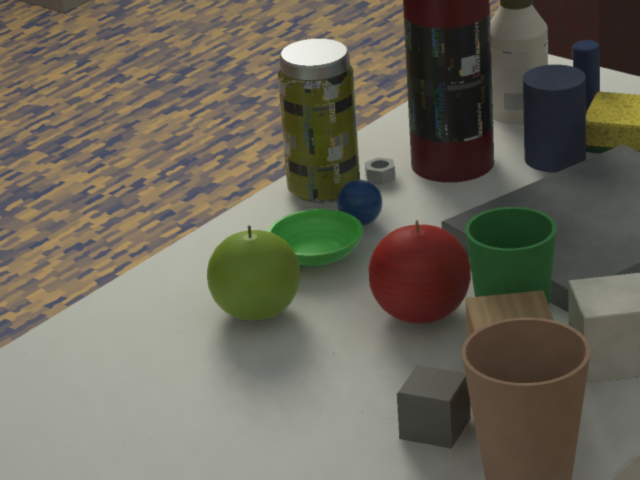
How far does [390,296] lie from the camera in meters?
1.65

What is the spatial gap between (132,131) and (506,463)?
2595mm

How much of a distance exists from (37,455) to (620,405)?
432 mm

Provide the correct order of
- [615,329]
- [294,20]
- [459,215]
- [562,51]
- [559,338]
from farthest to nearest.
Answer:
[294,20] → [562,51] → [459,215] → [615,329] → [559,338]

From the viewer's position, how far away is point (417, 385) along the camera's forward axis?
4.997 ft

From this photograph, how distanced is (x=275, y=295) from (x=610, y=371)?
273 mm

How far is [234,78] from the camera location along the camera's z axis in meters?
4.15

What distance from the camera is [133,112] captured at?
13.272ft

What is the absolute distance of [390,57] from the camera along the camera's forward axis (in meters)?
4.19

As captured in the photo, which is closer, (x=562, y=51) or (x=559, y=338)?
(x=559, y=338)

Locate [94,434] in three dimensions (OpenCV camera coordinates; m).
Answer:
(-0.168, 0.145, 1.569)

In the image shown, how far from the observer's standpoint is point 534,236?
1614 mm

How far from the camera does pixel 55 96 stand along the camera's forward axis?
13.566 feet

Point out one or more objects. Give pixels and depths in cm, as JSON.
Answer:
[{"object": "cup", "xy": [526, 412], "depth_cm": 141.4}, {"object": "cube", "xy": [433, 406], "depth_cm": 150.9}]

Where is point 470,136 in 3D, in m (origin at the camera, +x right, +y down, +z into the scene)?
(0.134, -0.092, 1.870)

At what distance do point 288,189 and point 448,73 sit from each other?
7.03 inches

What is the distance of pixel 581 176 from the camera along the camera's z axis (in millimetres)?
1835
